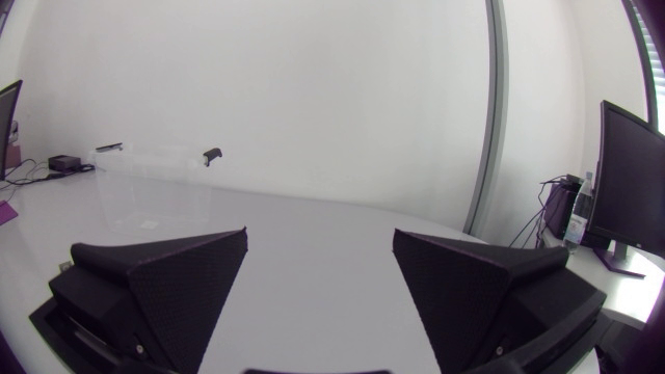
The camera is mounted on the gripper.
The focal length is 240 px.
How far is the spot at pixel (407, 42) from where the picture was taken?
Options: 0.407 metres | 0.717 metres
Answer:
0.717 metres
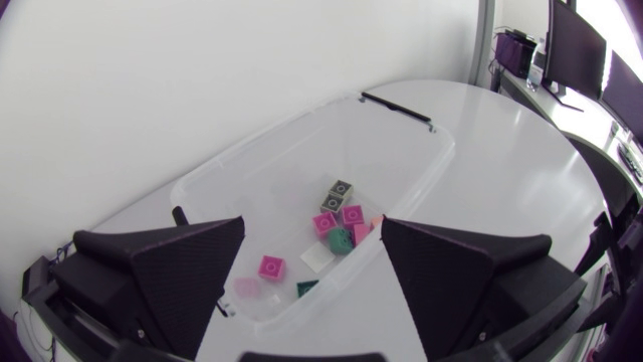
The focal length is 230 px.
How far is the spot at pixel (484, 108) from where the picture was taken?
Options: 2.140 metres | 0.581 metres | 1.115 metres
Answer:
0.581 metres
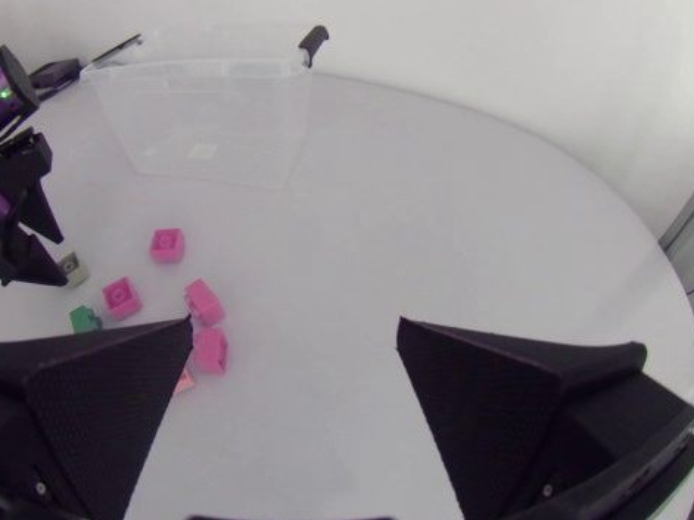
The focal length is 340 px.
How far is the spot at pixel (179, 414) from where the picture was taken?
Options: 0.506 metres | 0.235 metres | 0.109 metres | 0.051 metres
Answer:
0.235 metres
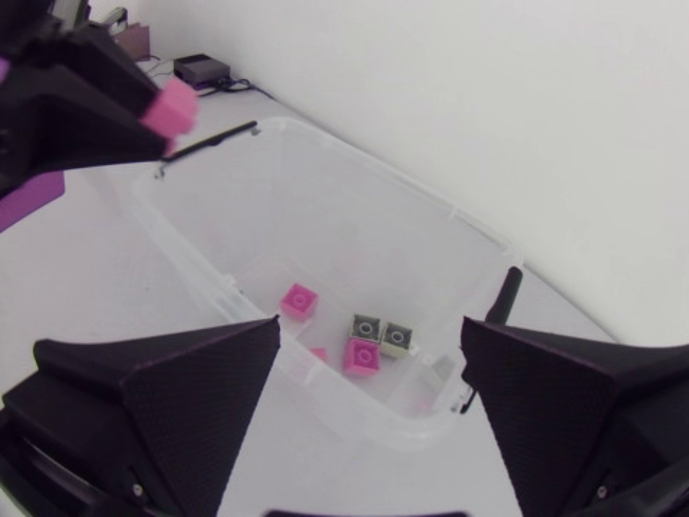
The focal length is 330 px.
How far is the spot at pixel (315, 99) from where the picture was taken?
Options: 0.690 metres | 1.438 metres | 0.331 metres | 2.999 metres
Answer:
0.690 metres
